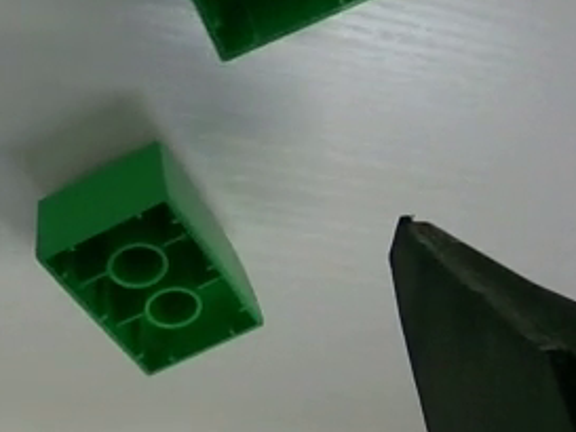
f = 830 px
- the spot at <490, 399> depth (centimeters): 10.7
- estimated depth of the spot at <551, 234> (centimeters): 22.9
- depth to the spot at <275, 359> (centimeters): 23.9
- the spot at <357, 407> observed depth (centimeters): 26.2
